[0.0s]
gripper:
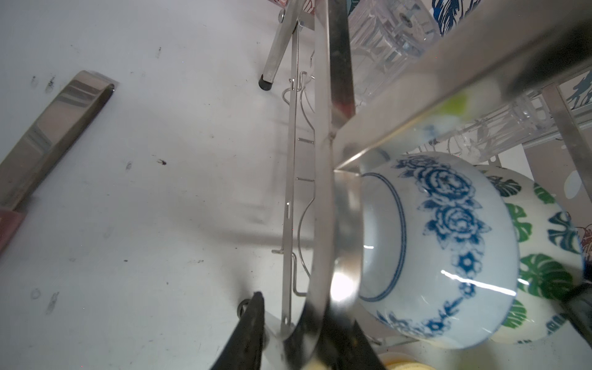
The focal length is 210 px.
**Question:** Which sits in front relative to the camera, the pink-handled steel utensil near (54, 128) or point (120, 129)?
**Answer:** Should be the pink-handled steel utensil near (54, 128).

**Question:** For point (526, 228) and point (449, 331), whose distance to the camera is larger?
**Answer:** My answer is point (526, 228).

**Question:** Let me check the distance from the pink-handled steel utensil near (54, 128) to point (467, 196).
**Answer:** roughly 0.263 meters

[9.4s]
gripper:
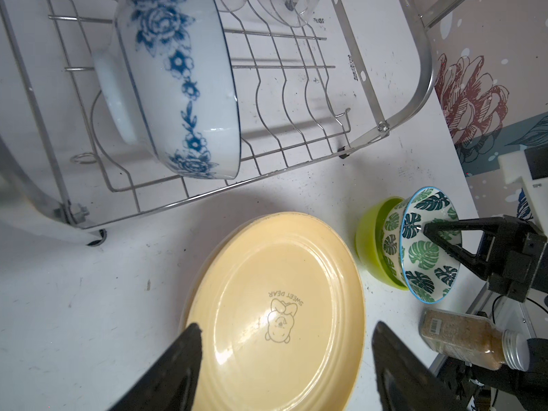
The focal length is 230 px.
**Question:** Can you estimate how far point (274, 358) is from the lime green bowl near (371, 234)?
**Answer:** Approximately 0.168 meters.

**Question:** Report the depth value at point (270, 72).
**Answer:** 0.303 meters from the camera.

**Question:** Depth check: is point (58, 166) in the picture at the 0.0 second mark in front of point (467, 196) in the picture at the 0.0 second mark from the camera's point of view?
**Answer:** No.

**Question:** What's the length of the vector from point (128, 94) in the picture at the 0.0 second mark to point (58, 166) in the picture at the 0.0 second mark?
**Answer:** Just about 0.076 meters.

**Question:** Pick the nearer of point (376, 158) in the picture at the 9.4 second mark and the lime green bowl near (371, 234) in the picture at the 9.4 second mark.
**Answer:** Looks like the lime green bowl near (371, 234) in the picture at the 9.4 second mark.

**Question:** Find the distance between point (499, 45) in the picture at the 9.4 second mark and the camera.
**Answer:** Estimated at 0.475 meters.

